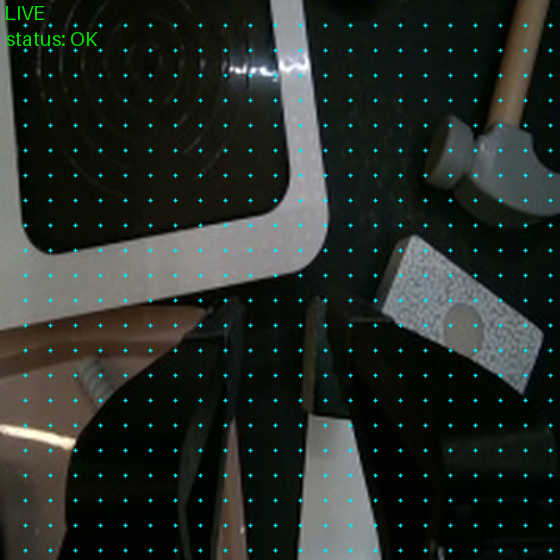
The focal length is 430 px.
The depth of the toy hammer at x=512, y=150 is 0.227 m.
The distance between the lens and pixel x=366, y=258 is 0.242 m.
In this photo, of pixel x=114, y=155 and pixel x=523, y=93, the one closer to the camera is pixel x=114, y=155.
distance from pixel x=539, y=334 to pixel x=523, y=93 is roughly 0.100 m
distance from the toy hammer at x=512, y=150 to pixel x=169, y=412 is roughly 0.217 m
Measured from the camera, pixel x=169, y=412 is 0.081 m away.
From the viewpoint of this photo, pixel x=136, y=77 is 0.208 m away.
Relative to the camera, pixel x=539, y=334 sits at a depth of 0.224 m.
